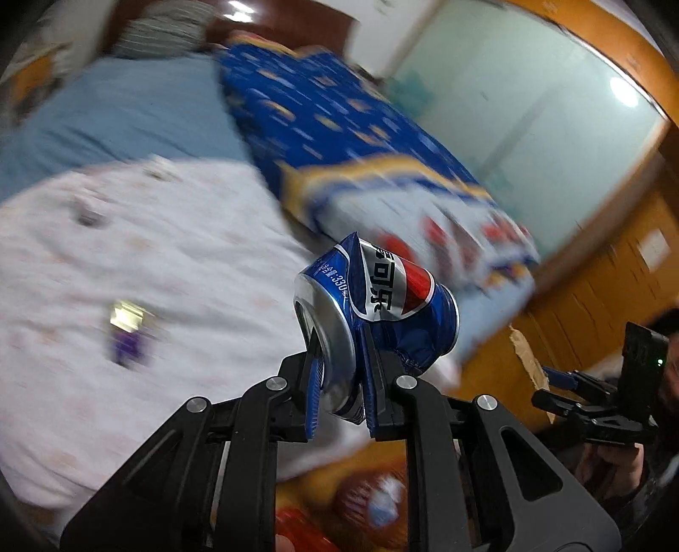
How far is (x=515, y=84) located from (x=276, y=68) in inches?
61.13

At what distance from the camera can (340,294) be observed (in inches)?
4.45

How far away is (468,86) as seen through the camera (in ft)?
4.514

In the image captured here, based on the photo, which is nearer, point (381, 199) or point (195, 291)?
point (195, 291)

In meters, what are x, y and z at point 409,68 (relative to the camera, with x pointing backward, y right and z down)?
(-1.679, 0.606, -1.760)

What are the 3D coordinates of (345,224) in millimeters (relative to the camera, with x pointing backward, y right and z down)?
(-342, 9, -64)

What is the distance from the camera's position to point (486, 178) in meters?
1.494

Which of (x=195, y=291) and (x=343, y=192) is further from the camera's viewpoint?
(x=343, y=192)

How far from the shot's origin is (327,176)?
1.281ft

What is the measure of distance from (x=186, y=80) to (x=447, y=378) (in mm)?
1140

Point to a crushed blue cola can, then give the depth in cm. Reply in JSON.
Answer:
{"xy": [382, 297], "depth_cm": 12.9}

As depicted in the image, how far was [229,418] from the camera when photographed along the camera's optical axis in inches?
2.61

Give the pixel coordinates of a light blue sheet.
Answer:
(119, 111)

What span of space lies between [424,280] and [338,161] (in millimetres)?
357

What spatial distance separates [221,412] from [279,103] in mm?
661

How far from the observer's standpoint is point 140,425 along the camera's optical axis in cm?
14.4

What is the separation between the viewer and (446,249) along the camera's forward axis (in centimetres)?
34.0

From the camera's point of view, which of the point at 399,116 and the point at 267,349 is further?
the point at 399,116

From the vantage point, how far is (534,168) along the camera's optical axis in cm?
121.1

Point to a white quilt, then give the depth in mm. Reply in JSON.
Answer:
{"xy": [149, 255], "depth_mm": 257}

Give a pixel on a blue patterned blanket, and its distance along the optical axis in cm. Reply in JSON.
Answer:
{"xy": [340, 115], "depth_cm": 64.8}
